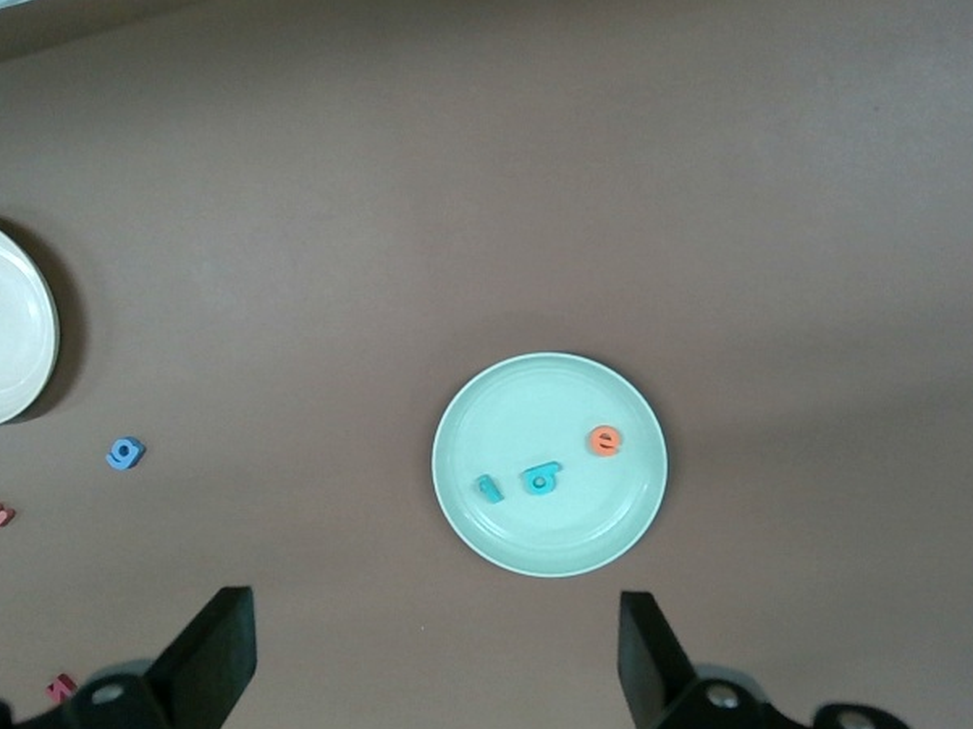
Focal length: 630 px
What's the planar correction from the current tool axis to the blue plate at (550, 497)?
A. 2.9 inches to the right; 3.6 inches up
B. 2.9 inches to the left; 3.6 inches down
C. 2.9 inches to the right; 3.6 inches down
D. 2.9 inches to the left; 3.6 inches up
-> C. 2.9 inches to the right; 3.6 inches down
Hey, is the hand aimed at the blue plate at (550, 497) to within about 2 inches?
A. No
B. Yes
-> A. No
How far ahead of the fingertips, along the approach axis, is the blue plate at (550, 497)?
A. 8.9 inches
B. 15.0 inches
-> B. 15.0 inches
